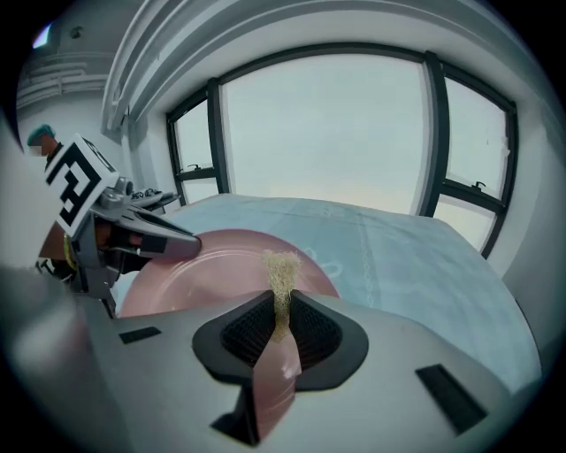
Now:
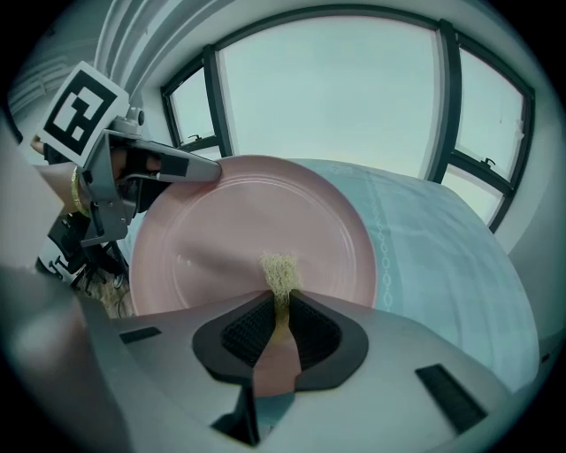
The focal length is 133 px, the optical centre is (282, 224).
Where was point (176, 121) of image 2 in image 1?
[178, 148]
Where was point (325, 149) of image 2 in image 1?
[317, 187]
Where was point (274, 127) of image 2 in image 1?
[270, 165]
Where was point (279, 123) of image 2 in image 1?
[274, 161]
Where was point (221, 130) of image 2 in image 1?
[219, 163]
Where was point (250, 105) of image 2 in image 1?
[248, 142]
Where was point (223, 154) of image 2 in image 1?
[219, 186]
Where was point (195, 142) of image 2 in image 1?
[193, 171]
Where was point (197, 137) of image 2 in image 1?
[196, 167]
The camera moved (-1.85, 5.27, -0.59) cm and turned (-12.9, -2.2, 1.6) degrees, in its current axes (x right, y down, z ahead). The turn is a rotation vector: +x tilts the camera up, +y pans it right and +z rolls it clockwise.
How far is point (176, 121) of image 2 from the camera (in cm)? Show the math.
In image 1: (178, 148)
Lens distortion: too large to triangulate
Estimated depth ≈ 114.2 cm
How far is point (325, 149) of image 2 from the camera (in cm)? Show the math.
In image 1: (317, 187)
Lens distortion: too large to triangulate
Estimated depth ≈ 86.6 cm
